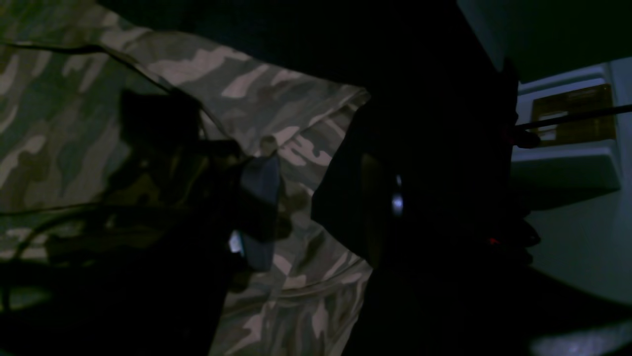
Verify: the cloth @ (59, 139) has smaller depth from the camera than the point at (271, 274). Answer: yes
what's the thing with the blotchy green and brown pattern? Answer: it's a piece of camouflage fabric, maybe a garment.
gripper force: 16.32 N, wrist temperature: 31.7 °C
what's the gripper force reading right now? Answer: the gripper force reads 16.32 N.
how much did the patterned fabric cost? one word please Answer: unknown
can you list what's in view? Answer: camouflage fabric, dark gripper parts, dark surface, pale object at the right
